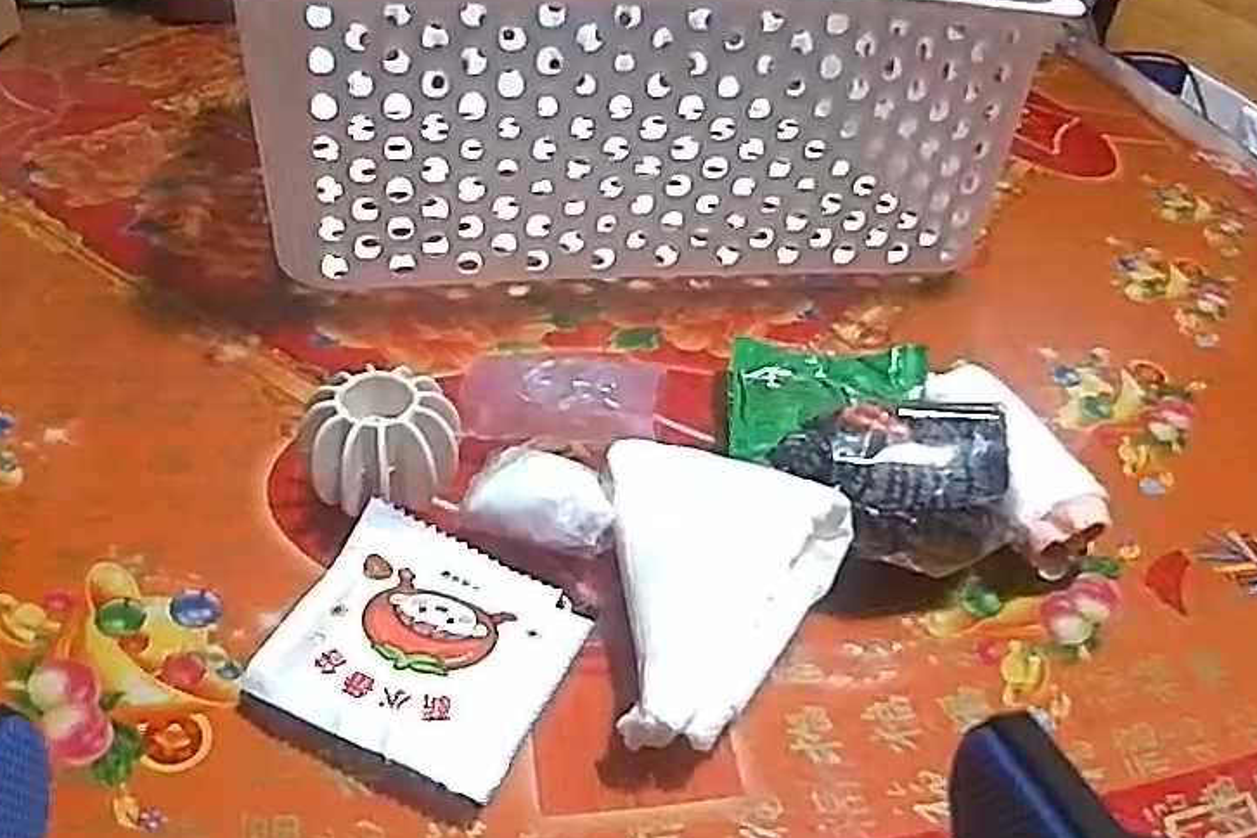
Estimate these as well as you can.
**Question:** which is tinier in reality, the white tissue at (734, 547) or the white perforated basket at (504, 78)?
**Answer:** white tissue

**Question:** vertically in the picture, does the white perforated basket at (504, 78) go down or up to reach the white tissue?
**Answer:** down

**Question:** Which direction, right or left, would a robot push the white perforated basket at (504, 78) to get it to the white tissue?
**Answer:** right

